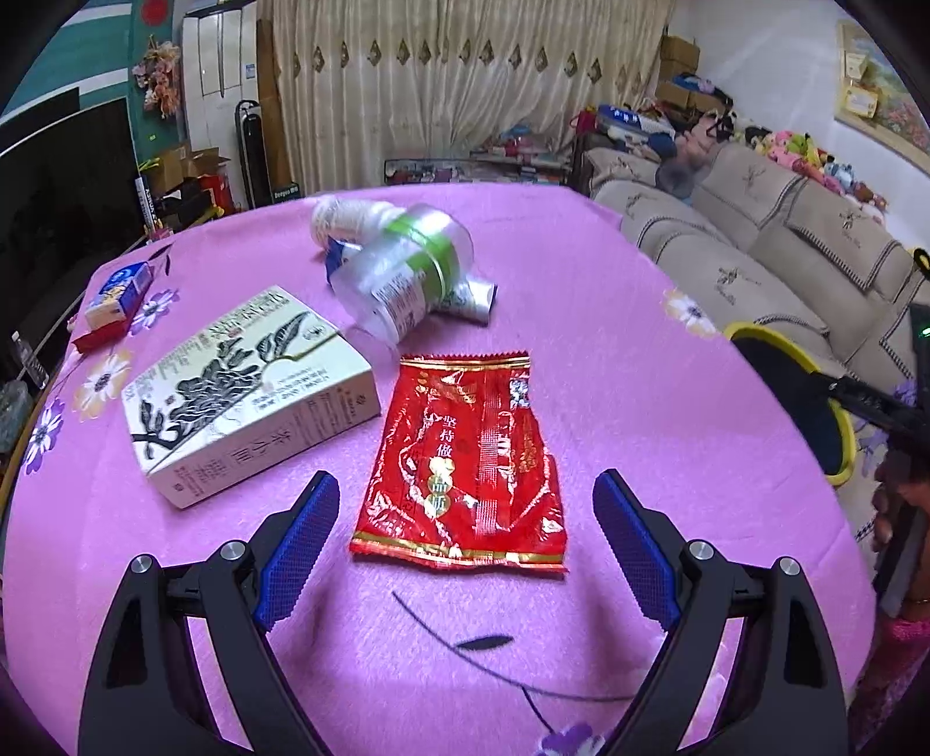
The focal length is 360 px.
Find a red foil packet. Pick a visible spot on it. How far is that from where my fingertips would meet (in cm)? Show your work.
Where the fingertips would meet: at (460, 477), depth ≈ 13.1 cm
Red foil packet: at (463, 489), depth ≈ 13.8 cm
Forward = object depth − fingertip depth = 13.8 − 13.1 = 0.7 cm
Right of the fingertips ≈ 0.1 cm
Down from the fingertips ≈ 0.7 cm
Total distance = √(forward² + right² + down²) = √(0.7² + 0.1² + 0.7²) = 1.0 cm
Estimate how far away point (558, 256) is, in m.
0.287
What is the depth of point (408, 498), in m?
0.135
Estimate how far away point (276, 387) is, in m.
0.139
